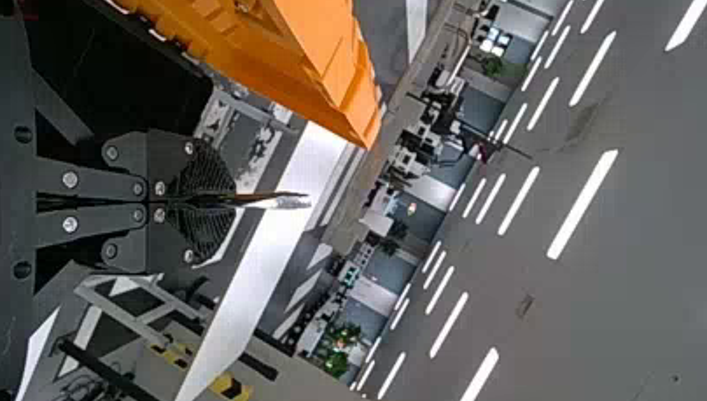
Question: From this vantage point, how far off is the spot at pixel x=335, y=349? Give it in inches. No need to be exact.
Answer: Roughly 447 inches.

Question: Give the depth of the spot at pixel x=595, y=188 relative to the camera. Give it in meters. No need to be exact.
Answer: Roughly 3.83 meters.

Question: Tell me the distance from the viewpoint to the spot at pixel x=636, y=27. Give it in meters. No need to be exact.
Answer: Roughly 5.20 meters.

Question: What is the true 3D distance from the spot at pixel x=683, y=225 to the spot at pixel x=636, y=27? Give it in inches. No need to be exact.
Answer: Roughly 165 inches.

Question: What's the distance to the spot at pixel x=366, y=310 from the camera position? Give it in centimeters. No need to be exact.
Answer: Roughly 1459 centimeters.

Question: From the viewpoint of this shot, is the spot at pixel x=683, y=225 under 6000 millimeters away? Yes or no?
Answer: Yes.

